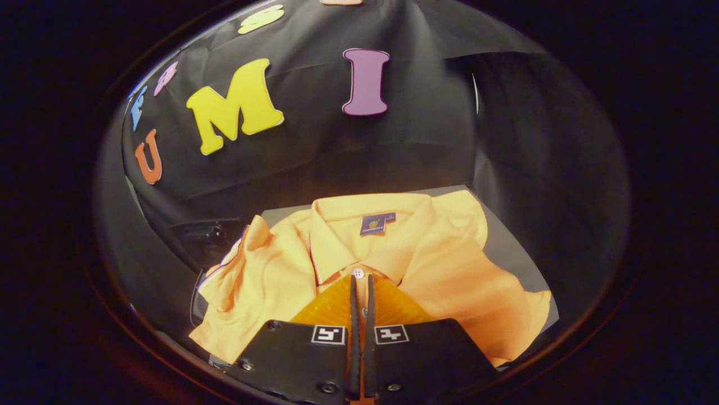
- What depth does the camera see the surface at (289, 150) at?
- Around 53 centimetres
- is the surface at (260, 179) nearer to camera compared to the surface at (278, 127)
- No
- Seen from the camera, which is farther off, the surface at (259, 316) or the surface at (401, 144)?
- The surface at (401, 144)
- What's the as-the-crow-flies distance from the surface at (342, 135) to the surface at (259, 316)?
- Around 56 centimetres
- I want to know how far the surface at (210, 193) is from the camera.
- Around 55 centimetres
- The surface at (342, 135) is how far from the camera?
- Around 53 centimetres
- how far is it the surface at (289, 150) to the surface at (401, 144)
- Around 37 centimetres
